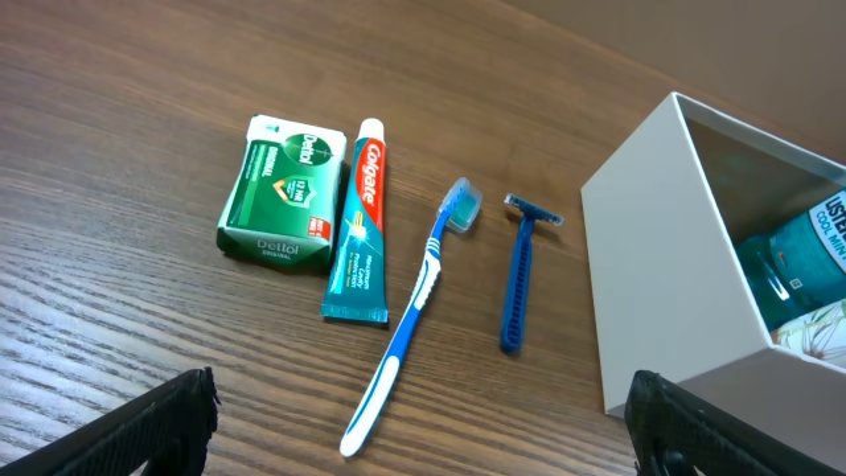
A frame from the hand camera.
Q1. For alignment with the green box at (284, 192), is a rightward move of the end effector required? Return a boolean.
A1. false

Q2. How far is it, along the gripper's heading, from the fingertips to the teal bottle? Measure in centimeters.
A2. 19.8 cm

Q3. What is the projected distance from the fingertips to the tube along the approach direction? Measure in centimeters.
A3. 14.9 cm

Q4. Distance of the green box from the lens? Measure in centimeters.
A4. 22.4 cm

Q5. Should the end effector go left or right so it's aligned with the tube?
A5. left

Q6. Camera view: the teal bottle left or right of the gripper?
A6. right

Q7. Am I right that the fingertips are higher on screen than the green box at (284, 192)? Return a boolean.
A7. false

